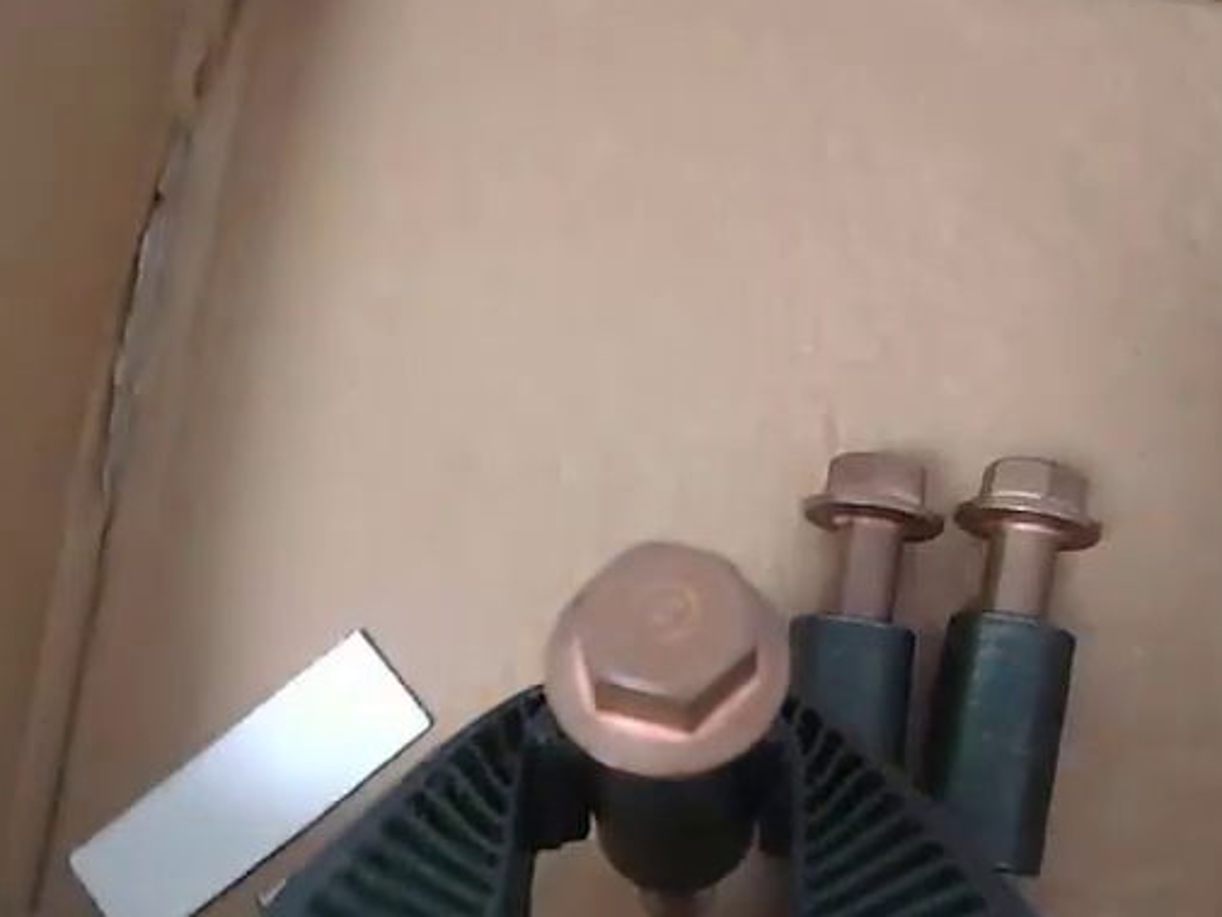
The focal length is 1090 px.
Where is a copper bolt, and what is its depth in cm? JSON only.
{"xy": [664, 656], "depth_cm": 9.7}
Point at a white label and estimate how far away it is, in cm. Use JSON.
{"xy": [250, 787], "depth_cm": 15.8}
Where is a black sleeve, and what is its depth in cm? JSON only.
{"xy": [664, 838], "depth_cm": 11.7}
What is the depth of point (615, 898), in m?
0.158
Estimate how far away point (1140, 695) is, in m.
0.170
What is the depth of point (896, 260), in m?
0.185
